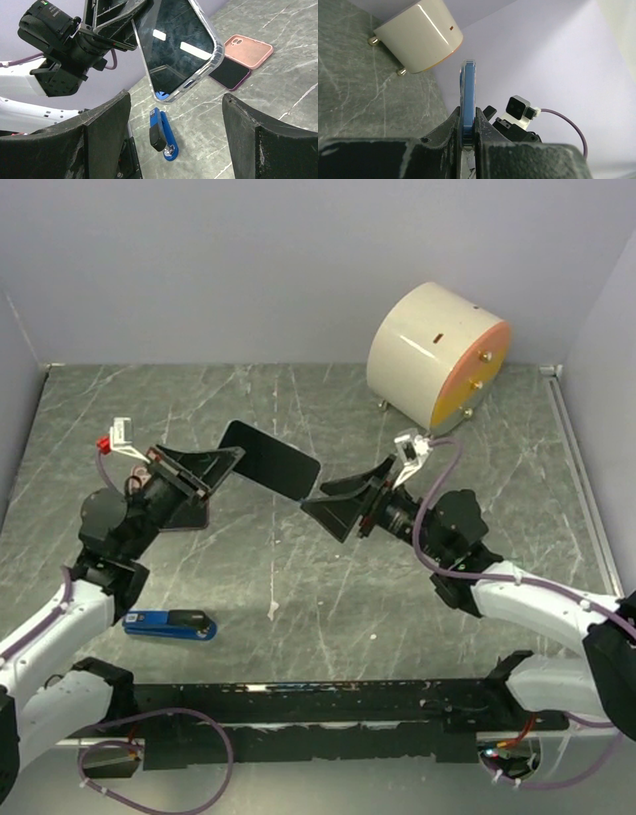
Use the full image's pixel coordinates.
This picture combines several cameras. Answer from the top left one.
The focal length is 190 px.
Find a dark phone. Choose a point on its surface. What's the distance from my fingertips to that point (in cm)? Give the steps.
Where the fingertips would meet: pixel (176, 97), depth ≈ 14.9 cm
Dark phone: pixel (229, 73), depth ≈ 47.8 cm
Ahead = object depth − fingertip depth = 47.8 − 14.9 = 32.9 cm
Right of the fingertips ≈ 11.9 cm
Down from the fingertips ≈ -1.7 cm
Distance = √(ahead² + right² + down²) = √(32.9² + 11.9² + (-1.7)²) = 35.0 cm
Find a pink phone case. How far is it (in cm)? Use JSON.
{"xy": [249, 50], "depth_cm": 49.2}
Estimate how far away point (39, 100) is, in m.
0.667
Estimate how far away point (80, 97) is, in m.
0.723
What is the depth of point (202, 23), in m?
0.139
